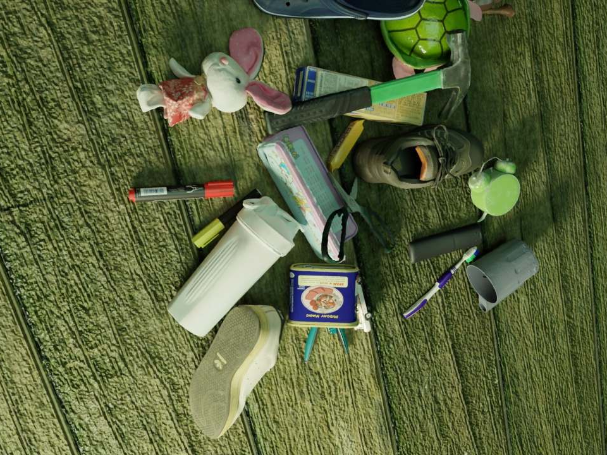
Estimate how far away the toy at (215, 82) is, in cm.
79.8
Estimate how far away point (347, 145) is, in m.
0.914
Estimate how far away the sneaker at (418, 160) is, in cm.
92.4
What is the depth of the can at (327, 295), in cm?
93.0
